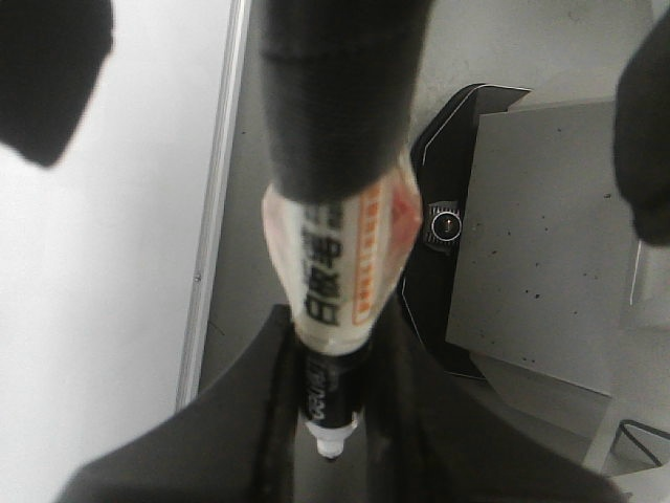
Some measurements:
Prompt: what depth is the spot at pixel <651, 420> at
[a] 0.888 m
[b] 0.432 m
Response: [b]

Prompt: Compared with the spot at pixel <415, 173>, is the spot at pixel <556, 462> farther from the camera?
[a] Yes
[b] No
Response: [b]

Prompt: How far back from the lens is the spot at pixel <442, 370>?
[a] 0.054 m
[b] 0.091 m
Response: [b]

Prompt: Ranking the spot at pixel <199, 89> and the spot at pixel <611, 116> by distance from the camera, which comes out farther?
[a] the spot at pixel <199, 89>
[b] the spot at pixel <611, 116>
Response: [b]

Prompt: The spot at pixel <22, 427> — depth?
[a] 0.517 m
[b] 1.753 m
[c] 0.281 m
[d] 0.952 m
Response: [c]

